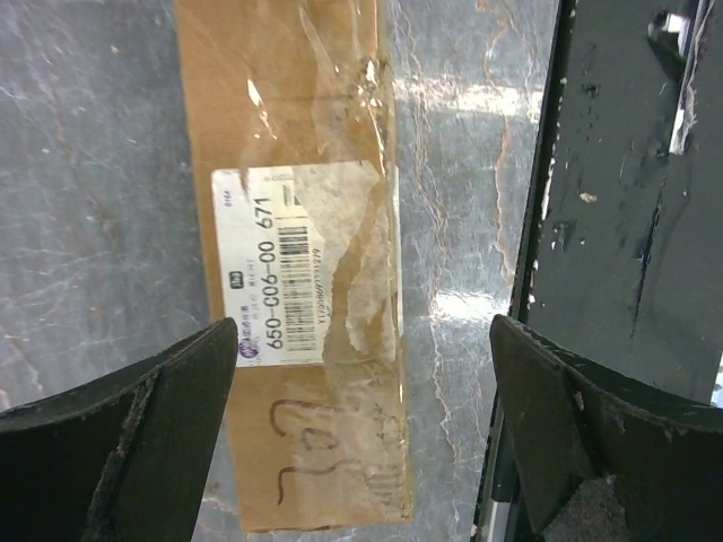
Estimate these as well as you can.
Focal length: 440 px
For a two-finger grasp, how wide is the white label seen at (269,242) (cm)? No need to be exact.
My estimate is 4 centimetres.

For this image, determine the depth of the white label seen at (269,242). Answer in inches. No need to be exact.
The camera is 6 inches from the white label seen at (269,242).

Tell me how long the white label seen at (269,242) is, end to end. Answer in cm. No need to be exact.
Approximately 7 centimetres.

